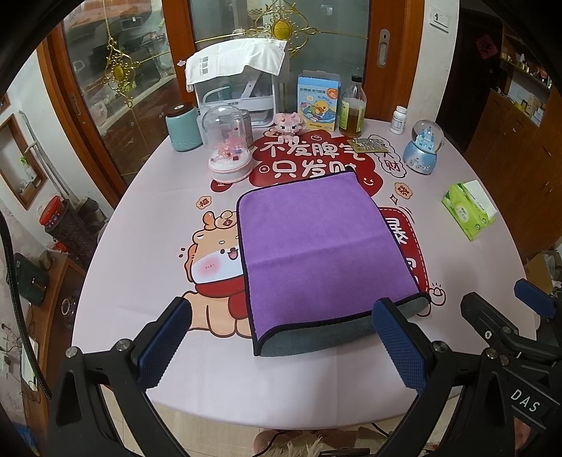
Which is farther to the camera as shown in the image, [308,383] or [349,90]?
[349,90]

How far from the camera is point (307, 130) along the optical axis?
624 mm

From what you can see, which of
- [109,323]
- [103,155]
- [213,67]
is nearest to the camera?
[109,323]

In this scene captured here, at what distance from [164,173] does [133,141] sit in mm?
1187

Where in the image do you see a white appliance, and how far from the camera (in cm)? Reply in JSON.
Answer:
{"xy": [235, 88], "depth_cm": 52.9}

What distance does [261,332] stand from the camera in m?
0.299

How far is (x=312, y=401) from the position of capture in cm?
23.8

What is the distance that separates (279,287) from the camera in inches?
13.32

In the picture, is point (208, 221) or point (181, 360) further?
point (208, 221)

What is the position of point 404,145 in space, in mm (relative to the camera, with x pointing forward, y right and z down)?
(590, 421, -312)

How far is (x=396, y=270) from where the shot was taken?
345 millimetres

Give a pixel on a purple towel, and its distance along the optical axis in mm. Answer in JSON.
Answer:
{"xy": [323, 243], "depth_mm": 382}

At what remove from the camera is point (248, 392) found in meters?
0.250

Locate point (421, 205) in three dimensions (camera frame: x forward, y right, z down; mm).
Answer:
(436, 342, -79)

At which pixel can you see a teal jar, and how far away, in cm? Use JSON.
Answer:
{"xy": [183, 128], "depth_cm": 52.7}

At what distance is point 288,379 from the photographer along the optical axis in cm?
26.1

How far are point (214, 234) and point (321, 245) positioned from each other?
0.668 feet

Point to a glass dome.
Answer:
(230, 144)

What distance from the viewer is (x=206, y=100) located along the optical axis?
20.69 inches

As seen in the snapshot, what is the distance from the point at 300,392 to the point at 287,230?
27.7 cm

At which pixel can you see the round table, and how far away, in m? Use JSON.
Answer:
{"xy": [148, 218], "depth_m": 0.441}

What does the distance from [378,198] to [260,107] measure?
43.1 cm
